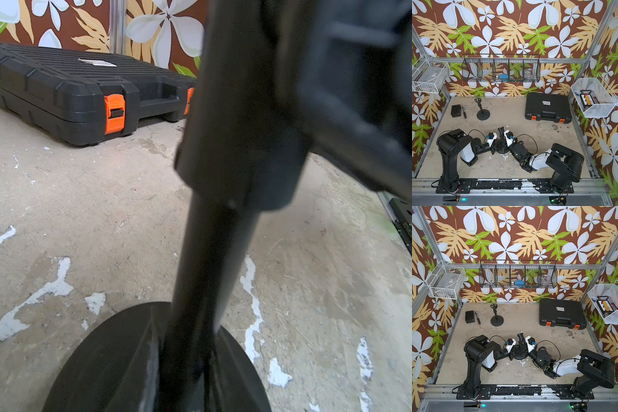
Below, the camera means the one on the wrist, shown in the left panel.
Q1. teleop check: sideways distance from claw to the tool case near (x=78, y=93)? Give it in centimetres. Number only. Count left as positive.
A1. 13.2

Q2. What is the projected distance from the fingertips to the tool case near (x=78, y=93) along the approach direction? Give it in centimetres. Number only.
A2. 25.0

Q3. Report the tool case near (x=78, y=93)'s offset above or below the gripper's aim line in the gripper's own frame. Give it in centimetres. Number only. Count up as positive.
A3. 7.2

